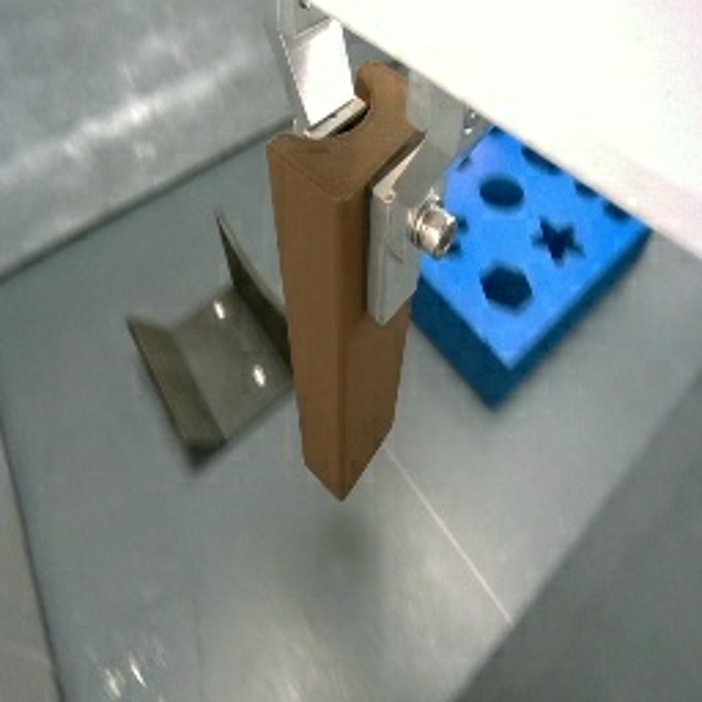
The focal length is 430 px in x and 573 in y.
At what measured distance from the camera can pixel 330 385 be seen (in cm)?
16.5

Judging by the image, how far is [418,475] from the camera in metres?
0.333

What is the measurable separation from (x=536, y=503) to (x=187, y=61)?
0.528 meters

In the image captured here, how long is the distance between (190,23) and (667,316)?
0.579 m

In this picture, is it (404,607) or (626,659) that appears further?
(404,607)

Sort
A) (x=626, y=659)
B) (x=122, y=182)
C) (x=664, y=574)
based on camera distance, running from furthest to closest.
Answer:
(x=122, y=182), (x=664, y=574), (x=626, y=659)

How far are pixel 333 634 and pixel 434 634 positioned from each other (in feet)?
0.219

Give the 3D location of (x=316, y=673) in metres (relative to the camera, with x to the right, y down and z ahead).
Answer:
(-0.017, 0.155, 0.272)

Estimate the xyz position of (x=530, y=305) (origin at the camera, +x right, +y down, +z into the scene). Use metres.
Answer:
(0.151, -0.027, 0.344)

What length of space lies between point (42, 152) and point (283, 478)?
1.287 ft

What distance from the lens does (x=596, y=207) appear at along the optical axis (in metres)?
0.398

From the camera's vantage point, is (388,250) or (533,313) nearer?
(388,250)

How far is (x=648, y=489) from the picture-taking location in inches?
11.67

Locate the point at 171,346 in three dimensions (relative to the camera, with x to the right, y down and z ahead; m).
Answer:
(-0.155, -0.003, 0.385)

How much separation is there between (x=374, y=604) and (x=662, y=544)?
181 millimetres

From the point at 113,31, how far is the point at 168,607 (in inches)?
18.55

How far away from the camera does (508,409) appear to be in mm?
357

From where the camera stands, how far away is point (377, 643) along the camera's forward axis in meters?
0.279

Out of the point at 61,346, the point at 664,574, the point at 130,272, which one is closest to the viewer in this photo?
the point at 664,574

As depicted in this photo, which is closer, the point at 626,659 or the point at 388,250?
the point at 388,250

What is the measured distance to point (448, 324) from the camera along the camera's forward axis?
1.186ft

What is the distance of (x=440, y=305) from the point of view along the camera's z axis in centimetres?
36.0

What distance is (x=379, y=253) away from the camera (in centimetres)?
12.6
